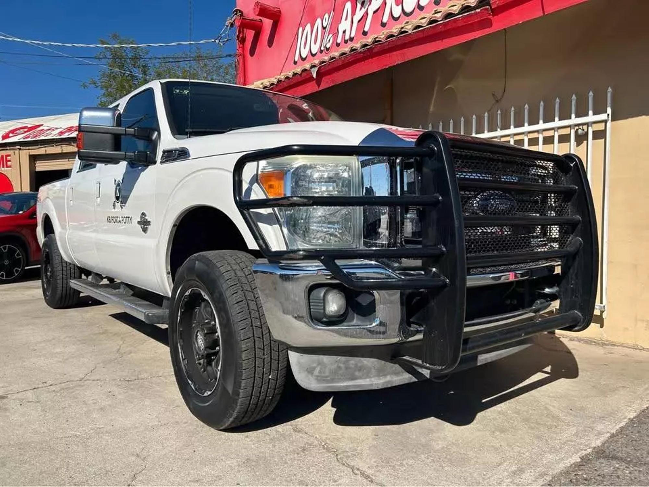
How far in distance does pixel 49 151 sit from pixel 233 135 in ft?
71.7

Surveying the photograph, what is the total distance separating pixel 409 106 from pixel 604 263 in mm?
3090

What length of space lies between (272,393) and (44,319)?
13.8 feet

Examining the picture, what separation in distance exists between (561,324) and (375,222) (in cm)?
125

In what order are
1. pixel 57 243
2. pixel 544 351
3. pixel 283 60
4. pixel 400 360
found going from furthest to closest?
pixel 283 60, pixel 57 243, pixel 544 351, pixel 400 360

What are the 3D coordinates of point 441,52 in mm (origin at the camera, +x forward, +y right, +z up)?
(6316, 1328, 2172)

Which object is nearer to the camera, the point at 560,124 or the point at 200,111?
the point at 200,111

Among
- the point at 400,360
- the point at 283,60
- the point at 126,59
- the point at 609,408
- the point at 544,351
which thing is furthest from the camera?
the point at 126,59

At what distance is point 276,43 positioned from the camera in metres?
9.27

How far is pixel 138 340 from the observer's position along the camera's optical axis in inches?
200

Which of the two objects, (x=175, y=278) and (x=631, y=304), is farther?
(x=631, y=304)

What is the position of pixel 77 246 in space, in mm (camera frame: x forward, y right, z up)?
(5504, -2445, -30)

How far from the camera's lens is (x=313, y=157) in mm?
2617

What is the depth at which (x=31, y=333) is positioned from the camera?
17.8 ft

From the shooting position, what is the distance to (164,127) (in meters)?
3.79

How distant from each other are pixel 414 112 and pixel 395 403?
4223mm

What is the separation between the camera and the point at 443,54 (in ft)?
20.6

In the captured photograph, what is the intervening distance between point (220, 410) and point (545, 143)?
3.90 meters

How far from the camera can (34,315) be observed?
20.6ft

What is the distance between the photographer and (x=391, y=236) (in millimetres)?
2629

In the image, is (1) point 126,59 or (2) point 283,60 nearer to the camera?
(2) point 283,60

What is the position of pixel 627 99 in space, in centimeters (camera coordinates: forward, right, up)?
(462, 252, 120)

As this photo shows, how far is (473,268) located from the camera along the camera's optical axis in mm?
2621
